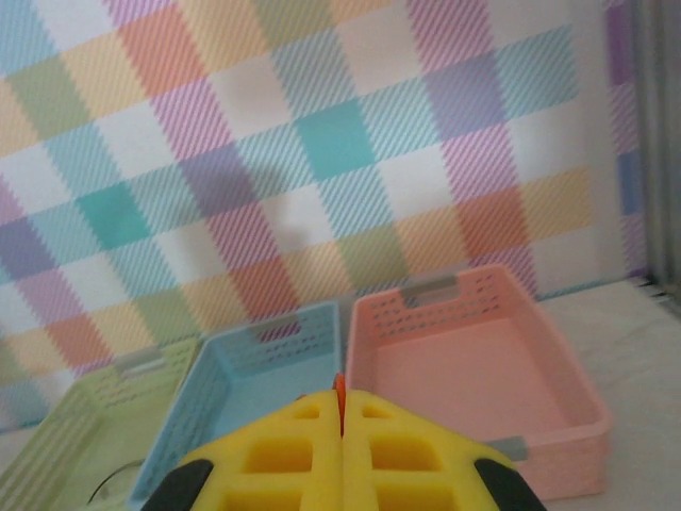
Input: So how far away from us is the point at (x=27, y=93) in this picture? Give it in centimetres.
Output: It's roughly 55.9 centimetres from the lens.
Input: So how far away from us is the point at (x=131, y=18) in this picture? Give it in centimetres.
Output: It's roughly 51.7 centimetres from the lens.
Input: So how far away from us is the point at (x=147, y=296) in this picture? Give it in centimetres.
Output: It's roughly 66.6 centimetres from the lens.
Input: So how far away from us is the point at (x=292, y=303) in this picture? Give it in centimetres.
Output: It's roughly 65.5 centimetres from the lens.
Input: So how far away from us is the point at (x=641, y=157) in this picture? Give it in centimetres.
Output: It's roughly 53.6 centimetres from the lens.
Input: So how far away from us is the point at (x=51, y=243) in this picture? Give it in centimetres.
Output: It's roughly 64.1 centimetres from the lens.
